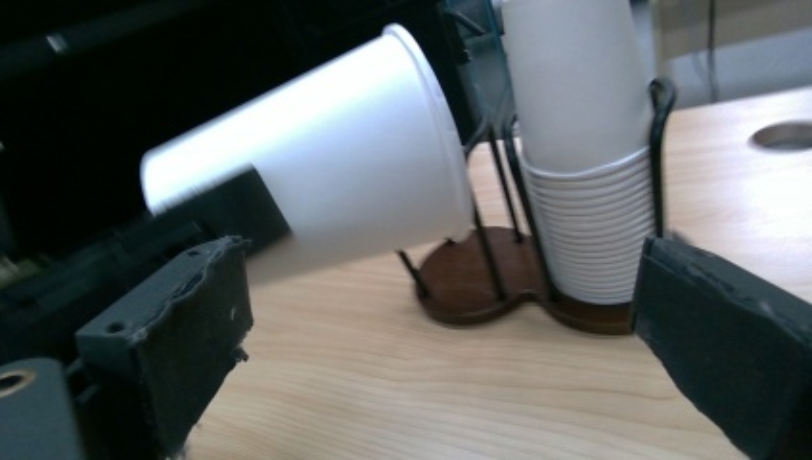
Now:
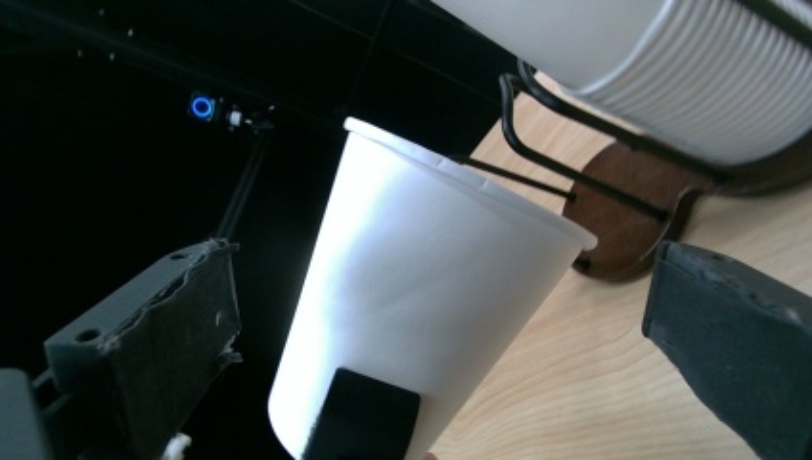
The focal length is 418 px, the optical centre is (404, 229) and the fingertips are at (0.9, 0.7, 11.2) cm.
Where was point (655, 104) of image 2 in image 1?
[563, 216]
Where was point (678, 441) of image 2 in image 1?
[402, 450]
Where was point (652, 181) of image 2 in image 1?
[512, 270]
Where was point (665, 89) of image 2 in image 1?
[578, 211]
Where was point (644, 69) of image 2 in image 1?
[579, 188]
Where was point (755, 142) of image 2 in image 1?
[588, 288]
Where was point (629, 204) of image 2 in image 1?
[489, 274]
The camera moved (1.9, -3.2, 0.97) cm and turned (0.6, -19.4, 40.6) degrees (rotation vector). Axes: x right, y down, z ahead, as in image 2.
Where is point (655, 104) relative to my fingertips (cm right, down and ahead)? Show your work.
Same point in image 1: (563, 216)
Lens distortion: small
Corrected for the turn = (563, 216) rotated by (-0.6, 19.4, -40.6) degrees = (683, 43)
Disparity in y = 43 - 104 = -61 px
Pixels from centre = 43 - 229 = -186 px
Depth = (focal length · move down - pixels from centre · move ahead) / disparity = (418 · (-3.2) - (-186) · 0.97) / (-61) = (-1337.6 - (-180.42)) / (-61) = -1157.18 / (-61) = 19.0 cm
Right of the camera = (x - centre x) · depth / focal length = (655 - 404) · 19.0 / 418 = 11.4 cm
Down from the camera = (y - centre y) · depth / focal length = (104 - 229) · 19.0 / 418 = -5.7 cm
From the fingertips = (right, down, depth) - fingertips = (11.4, -5.7, 19.0) - (0.9, 0.7, 11.2) = (10.5, -6.4, 7.8) cm
Between the fingers? no
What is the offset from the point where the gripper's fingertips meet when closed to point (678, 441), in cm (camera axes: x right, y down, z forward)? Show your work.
Same point in image 1: (402, 450)
Lens distortion: small
Corrected for the turn = (402, 450) rotated by (-0.6, 19.4, -40.6) degrees = (708, 372)
Disparity in y = 372 - 441 = -69 px
Pixels from centre = 372 - 229 = 143 px
Depth = (focal length · move down - pixels from centre · move ahead) / disparity = (418 · (-3.2) - 143 · 0.97) / (-69) = (-1337.6 - 138.71) / (-69) = -1476.31 / (-69) = 21.4 cm
Right of the camera ≈ 14.2 cm
Down from the camera ≈ 11.0 cm
From the fingertips = (right, down, depth) - fingertips = (14.2, 11.0, 21.4) - (0.9, 0.7, 11.2) = (13.3, 10.3, 10.2) cm
Between the fingers? no
